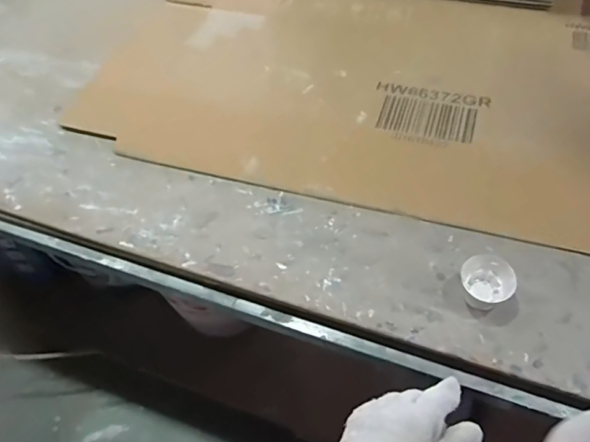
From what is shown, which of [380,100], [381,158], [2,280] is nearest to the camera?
[381,158]

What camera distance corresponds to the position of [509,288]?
57.3cm

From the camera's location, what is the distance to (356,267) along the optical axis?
25.46 inches

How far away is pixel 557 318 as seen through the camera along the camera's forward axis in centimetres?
56.0

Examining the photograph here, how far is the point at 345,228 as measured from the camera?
2.232ft

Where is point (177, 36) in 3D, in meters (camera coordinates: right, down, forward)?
(-0.228, -0.360, 0.960)

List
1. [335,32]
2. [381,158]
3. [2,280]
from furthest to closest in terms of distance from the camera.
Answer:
[2,280] > [335,32] > [381,158]

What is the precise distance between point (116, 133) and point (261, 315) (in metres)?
0.415

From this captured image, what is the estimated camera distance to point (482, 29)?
32.38 inches

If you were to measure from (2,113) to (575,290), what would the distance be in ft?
3.160

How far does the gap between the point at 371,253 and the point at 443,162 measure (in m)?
0.199

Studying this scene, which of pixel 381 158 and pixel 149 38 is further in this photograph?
pixel 149 38

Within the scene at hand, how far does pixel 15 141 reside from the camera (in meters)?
0.850

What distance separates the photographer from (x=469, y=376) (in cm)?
57.7

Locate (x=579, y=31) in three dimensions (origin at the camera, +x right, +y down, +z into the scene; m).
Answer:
(0.532, -0.355, 0.858)

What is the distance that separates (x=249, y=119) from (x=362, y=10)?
368mm

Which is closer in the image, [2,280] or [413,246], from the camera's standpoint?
[413,246]

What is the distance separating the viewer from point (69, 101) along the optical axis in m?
0.902

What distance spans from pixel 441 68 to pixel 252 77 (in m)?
0.333

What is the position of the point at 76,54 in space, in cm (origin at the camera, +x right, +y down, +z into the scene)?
(-42.1, -32.2, 97.1)

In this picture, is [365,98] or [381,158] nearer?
[381,158]

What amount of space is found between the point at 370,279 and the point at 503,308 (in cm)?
17.2

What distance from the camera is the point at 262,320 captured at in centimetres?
67.1
